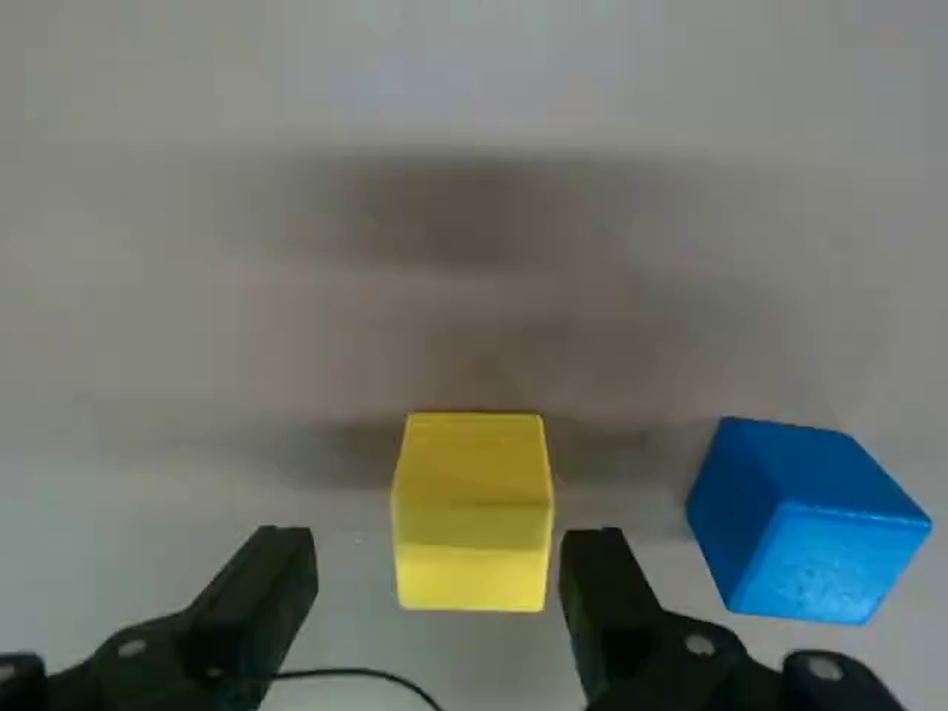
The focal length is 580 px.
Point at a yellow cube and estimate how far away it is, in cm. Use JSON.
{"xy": [474, 510], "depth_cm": 16.5}
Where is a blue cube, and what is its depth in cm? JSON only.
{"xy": [799, 519], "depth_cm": 16.9}
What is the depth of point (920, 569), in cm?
24.8
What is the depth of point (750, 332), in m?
0.196
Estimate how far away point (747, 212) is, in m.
0.178
